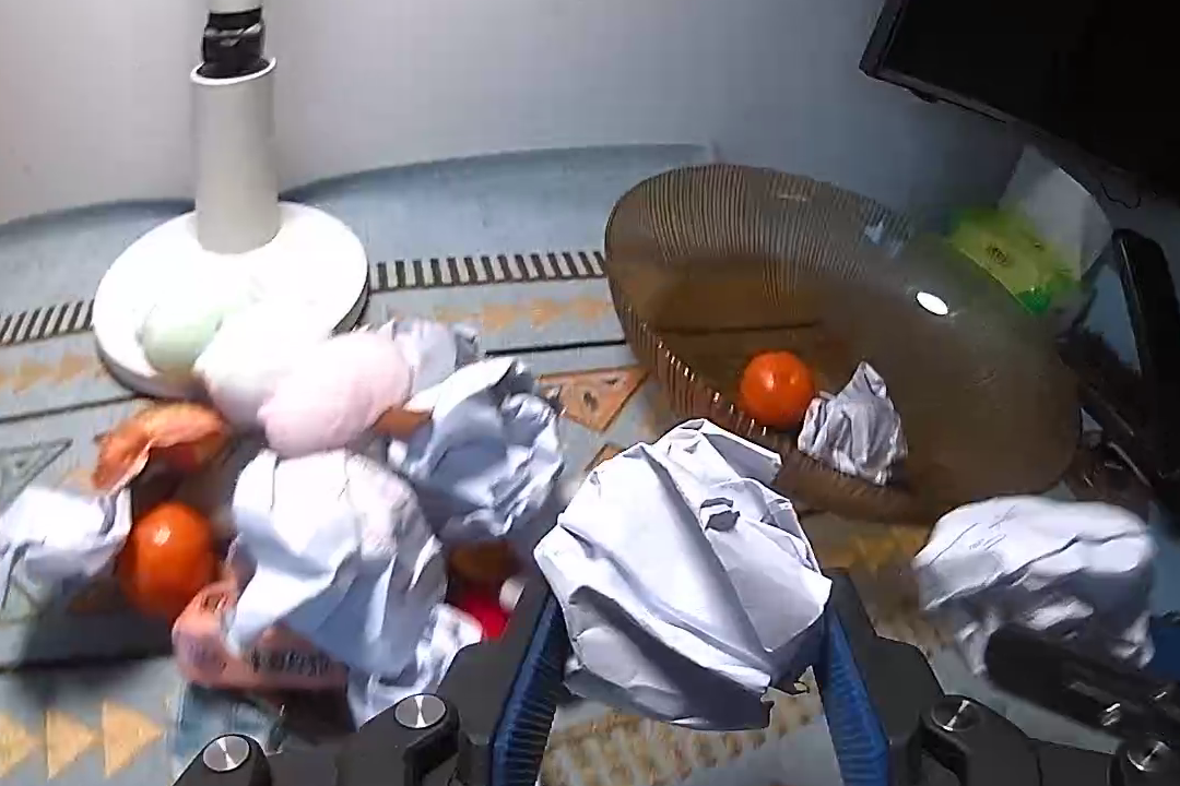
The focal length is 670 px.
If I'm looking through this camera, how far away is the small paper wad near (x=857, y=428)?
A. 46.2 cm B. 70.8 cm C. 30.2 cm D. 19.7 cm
C.
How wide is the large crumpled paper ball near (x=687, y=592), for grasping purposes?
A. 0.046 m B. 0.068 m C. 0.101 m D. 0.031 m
A.
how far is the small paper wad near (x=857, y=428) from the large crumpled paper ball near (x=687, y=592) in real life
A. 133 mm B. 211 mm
B.
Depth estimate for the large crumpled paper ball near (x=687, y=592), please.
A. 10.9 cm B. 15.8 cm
A.
